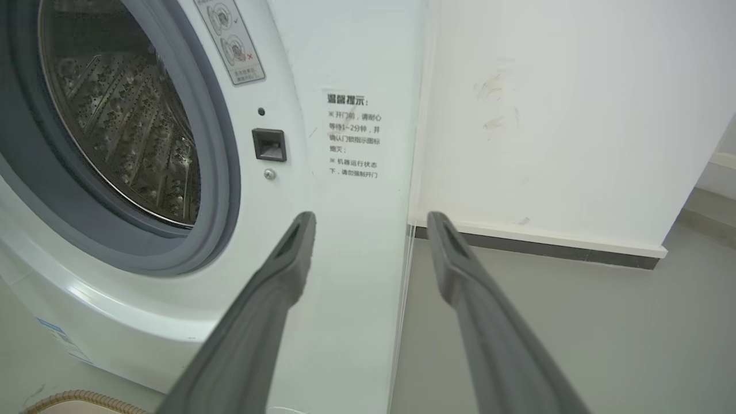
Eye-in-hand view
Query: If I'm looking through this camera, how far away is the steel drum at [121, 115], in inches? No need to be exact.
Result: 21 inches
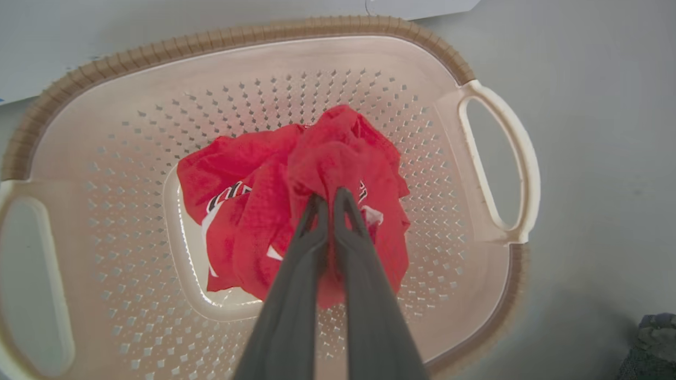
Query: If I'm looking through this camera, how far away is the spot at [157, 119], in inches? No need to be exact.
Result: 8 inches
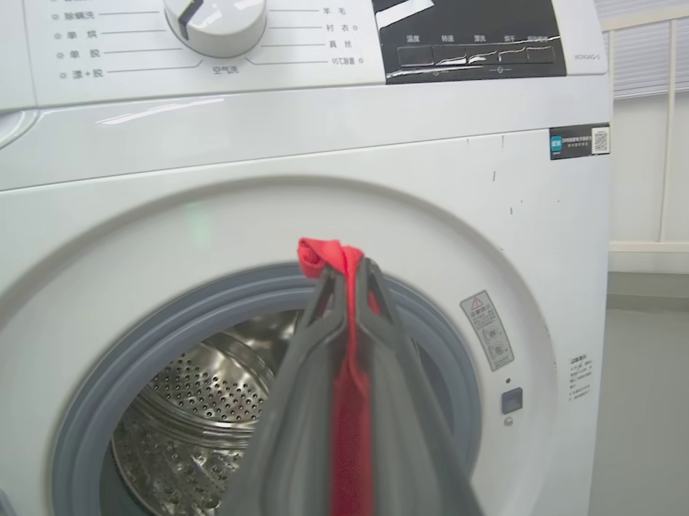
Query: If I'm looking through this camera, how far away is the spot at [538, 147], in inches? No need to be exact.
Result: 11 inches
